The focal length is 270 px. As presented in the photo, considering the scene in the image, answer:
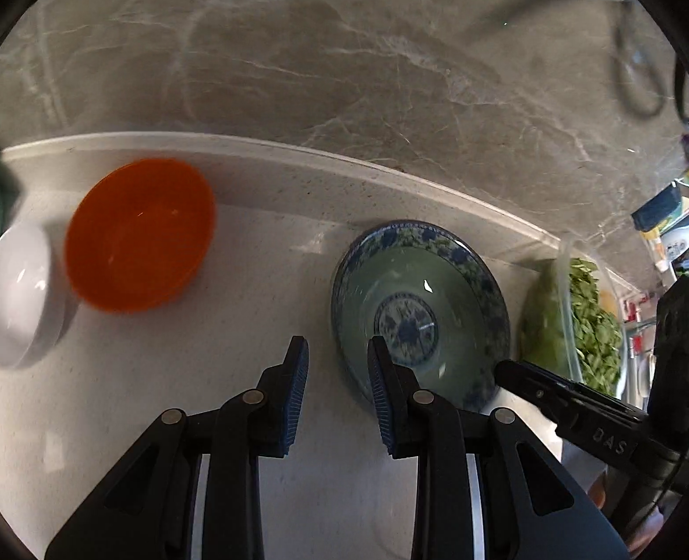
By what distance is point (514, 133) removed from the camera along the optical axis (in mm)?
170

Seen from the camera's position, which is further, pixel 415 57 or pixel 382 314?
pixel 382 314

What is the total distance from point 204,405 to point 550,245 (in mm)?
409

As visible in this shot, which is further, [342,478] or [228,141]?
[228,141]

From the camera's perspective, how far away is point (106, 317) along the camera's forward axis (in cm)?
13.4

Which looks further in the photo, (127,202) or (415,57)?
(127,202)

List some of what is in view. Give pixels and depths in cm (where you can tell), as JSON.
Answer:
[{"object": "white counter", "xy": [169, 391], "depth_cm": 13.5}, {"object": "white bowl", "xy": [23, 294]}, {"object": "patterned bowl", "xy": [421, 311], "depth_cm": 22.6}, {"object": "orange bowl", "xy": [140, 234], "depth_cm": 17.6}]

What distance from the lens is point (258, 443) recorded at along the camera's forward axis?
0.063 metres

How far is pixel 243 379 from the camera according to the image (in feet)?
0.511

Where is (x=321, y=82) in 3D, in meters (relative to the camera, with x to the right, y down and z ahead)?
(-0.015, -0.133, 0.149)

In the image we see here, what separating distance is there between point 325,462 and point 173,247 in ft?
0.627

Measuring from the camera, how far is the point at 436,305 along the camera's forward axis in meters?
0.231

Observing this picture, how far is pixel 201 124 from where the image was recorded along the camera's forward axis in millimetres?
164

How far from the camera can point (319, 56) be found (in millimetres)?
131

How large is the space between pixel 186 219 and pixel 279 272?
93 mm

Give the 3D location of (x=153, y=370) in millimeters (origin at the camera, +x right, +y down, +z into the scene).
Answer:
(-121, 58, 136)

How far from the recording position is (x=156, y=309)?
0.495ft

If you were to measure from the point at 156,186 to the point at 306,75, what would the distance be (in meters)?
0.147
